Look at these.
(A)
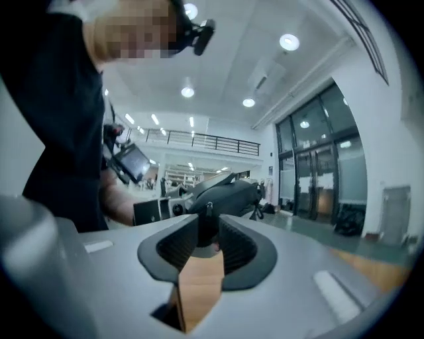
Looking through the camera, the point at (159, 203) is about 12 centimetres away.
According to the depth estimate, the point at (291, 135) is 331 centimetres from the camera.
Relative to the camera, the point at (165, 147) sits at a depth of 430 centimetres.
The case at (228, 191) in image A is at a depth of 14 centimetres.
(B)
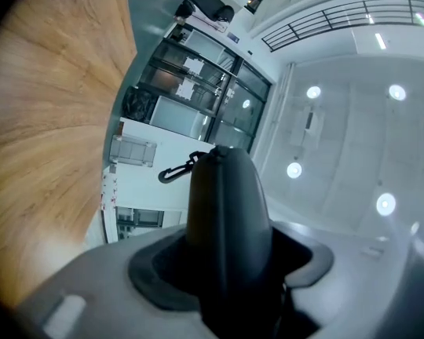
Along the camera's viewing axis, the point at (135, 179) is 272 centimetres out.
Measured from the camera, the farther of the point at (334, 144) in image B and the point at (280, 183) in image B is the point at (280, 183) in image B.
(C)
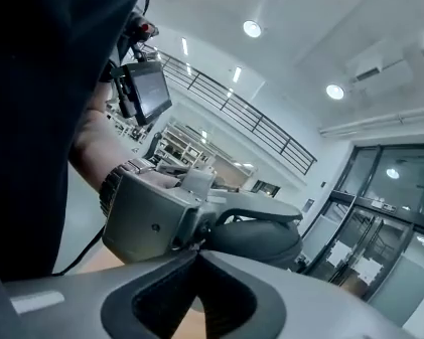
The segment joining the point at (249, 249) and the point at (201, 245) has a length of 4 centimetres.
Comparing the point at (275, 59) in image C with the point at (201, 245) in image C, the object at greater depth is the point at (275, 59) in image C.
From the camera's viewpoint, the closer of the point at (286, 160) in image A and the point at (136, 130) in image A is the point at (286, 160) in image A.
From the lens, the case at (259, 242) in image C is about 12 centimetres away.
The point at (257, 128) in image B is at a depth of 423 centimetres.
